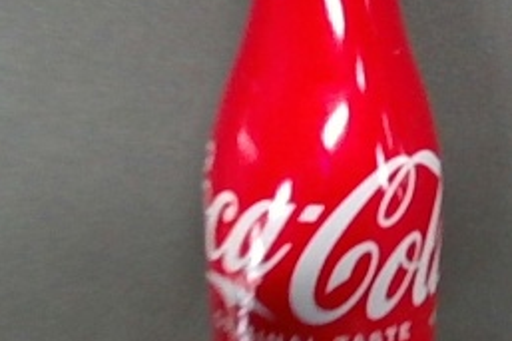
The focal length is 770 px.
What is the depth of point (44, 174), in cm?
19.7
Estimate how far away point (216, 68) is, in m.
0.192
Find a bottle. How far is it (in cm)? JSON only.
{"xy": [323, 168], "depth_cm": 13.5}
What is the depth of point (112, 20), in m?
0.191
